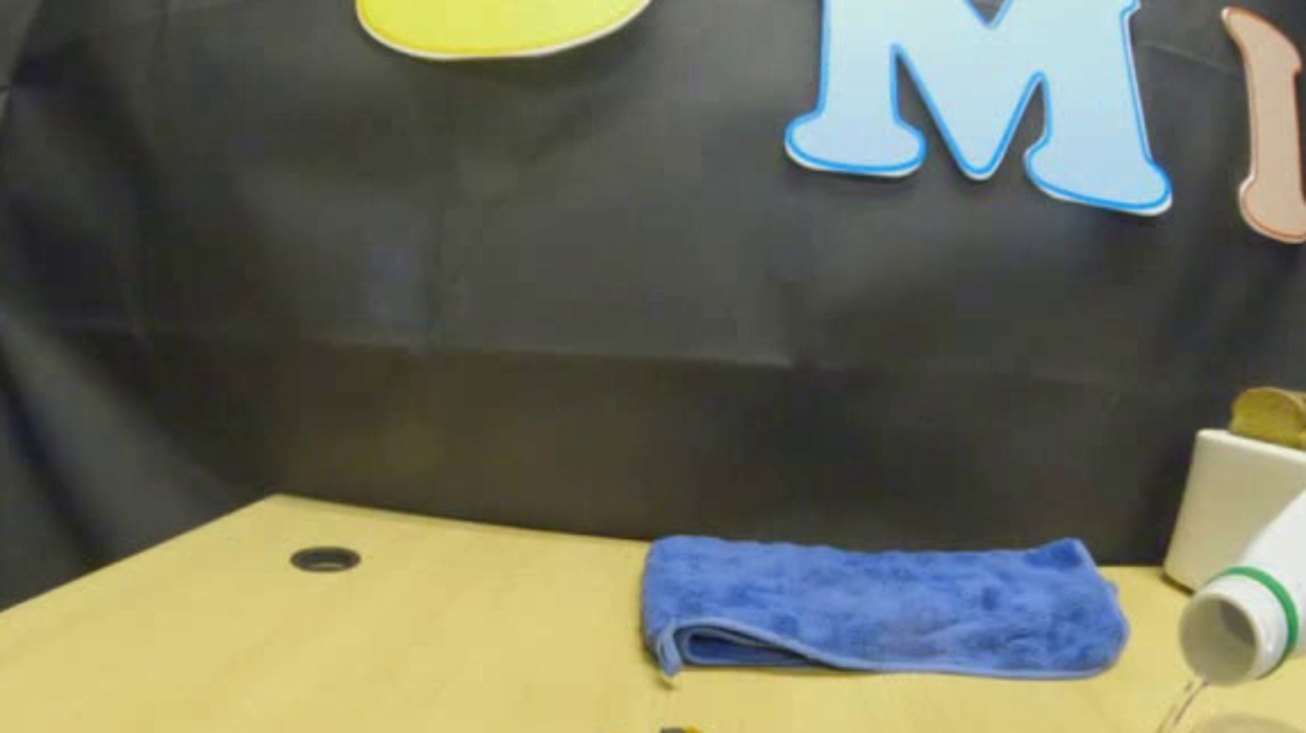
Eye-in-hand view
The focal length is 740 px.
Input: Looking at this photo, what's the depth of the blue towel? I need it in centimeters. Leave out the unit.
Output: 47.9
